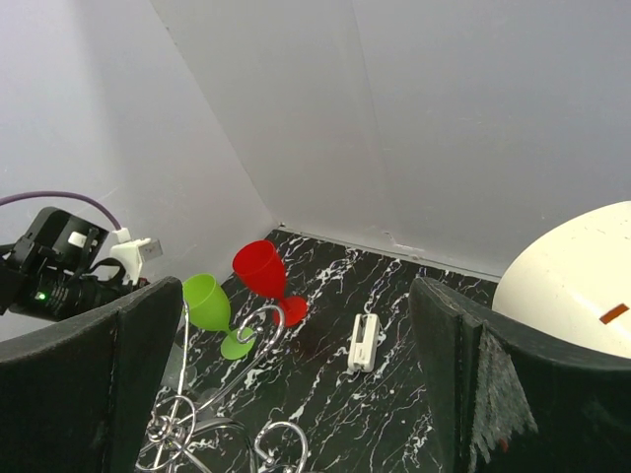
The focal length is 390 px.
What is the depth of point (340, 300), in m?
0.764
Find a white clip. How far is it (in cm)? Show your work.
Pixel: (362, 352)
Edge pixels: (359, 370), (368, 314)
Span in pixels = √((368 − 359)² + (370 − 314)²) = 57 px
Real span ≈ 9.8 cm
Distance from the camera = focal length × real span / span in pixels = 390 × 9.8 / 57 = 67.1 cm
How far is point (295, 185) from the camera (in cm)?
89.2
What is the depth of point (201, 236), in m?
0.906
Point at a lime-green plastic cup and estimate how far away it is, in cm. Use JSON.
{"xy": [202, 317], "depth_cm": 66.3}
